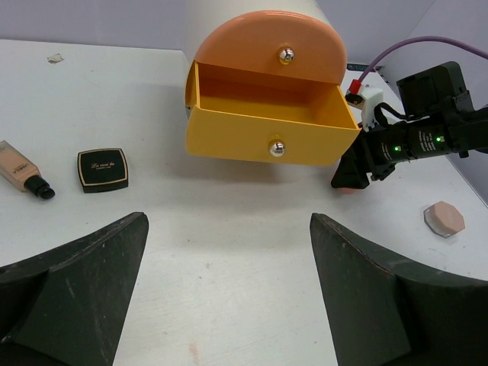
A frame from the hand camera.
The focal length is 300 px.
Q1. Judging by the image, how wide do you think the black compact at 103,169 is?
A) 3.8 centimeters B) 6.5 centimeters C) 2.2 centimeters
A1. B

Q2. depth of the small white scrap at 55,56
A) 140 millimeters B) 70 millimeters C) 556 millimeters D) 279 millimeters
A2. C

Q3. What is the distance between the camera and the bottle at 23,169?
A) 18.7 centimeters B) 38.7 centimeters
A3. B

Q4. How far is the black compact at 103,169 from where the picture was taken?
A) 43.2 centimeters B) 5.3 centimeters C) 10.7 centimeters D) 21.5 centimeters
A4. A

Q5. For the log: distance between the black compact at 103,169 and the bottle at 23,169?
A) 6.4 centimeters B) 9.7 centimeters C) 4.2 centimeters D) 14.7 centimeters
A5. B

